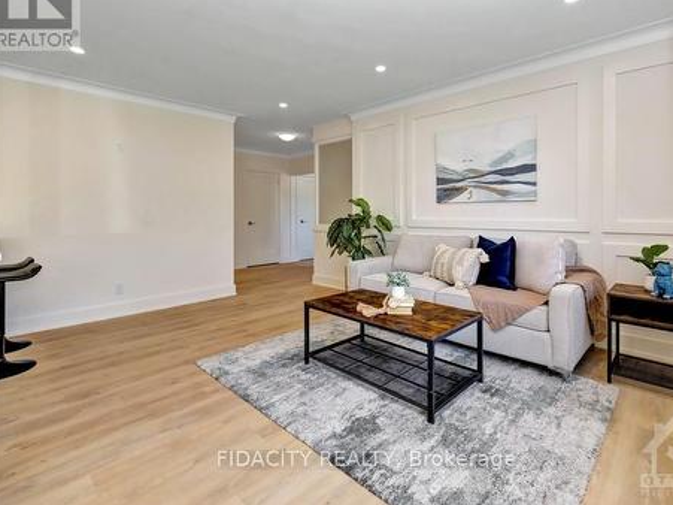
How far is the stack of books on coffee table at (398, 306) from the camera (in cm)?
235.8
